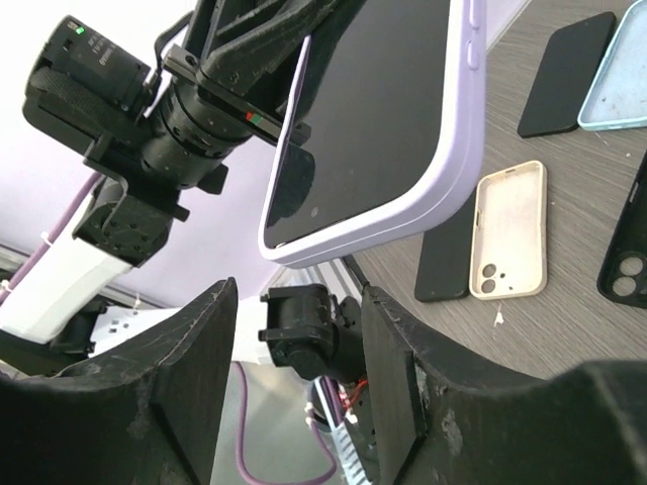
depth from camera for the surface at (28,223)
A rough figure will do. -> Depth: 0.65 metres.
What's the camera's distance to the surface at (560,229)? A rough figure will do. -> Somewhere near 0.42 metres.
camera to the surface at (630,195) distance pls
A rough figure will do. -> The surface at (630,195) sits about 0.38 metres away.
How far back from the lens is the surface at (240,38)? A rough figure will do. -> Roughly 0.18 metres from the viewpoint.
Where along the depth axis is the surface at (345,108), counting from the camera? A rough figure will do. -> Its depth is about 0.12 metres.
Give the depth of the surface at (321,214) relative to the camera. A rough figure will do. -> Depth: 0.11 metres.
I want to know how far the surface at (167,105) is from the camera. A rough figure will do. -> Around 0.26 metres.
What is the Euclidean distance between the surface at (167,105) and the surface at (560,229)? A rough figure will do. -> I'd say 0.37 metres.
